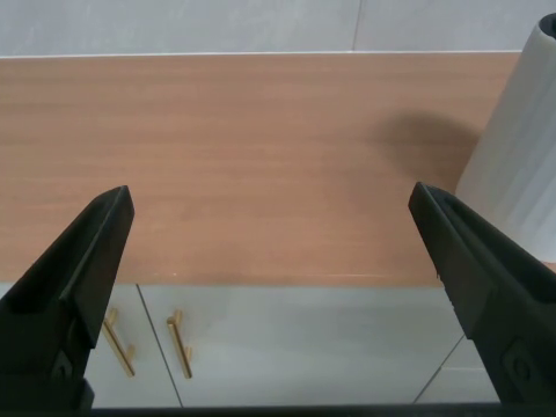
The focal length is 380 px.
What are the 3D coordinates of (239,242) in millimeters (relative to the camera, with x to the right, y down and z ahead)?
(-43, 36, 400)

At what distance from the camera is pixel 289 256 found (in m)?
0.391

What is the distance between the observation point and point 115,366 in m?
0.533

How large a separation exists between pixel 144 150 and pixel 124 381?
14.93 inches

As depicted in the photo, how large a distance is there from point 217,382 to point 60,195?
387 millimetres

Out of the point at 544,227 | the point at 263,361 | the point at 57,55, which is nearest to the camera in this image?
the point at 544,227

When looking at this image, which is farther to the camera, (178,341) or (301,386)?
(301,386)

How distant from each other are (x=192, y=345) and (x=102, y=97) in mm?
438

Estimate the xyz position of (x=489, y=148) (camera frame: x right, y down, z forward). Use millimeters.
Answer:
(219, -62, 406)

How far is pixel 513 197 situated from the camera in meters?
0.384

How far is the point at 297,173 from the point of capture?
494 millimetres

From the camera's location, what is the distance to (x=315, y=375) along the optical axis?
1.964 feet

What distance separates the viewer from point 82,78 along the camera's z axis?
672mm

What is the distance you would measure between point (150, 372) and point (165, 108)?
0.422 meters

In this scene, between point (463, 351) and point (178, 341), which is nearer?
point (178, 341)

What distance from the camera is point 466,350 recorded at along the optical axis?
1.807 ft

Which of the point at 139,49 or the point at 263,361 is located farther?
the point at 139,49

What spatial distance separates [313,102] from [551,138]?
370mm

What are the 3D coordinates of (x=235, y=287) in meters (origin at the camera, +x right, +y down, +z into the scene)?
(-0.045, 0.082, 0.383)

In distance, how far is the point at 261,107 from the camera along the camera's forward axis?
619mm

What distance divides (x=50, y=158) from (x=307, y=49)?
1.800ft

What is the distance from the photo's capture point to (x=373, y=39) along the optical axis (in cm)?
78.8

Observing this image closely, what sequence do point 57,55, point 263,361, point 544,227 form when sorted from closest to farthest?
1. point 544,227
2. point 263,361
3. point 57,55
